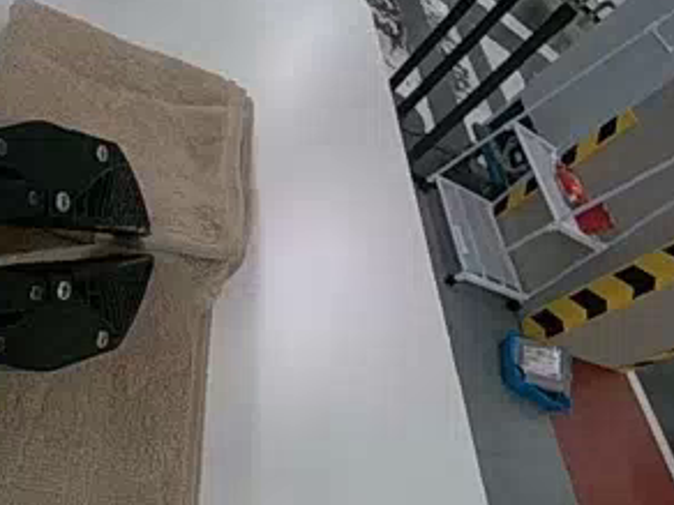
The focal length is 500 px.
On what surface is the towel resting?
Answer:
On the white table.
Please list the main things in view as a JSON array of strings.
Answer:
["black gripper fingers", "tan towel", "white table", "white wheeled cart", "red item on the cart", "blue container", "yellow and black striped tape"]
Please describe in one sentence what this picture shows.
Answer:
A black two-fingered gripper is positioned over a folded tan towel on a white table, with a white wheeled cart and a blue container on the floor in the background.
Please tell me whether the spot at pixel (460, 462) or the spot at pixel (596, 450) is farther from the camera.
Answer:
the spot at pixel (596, 450)
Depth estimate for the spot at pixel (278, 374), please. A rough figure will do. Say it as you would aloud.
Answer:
thirty-two centimetres
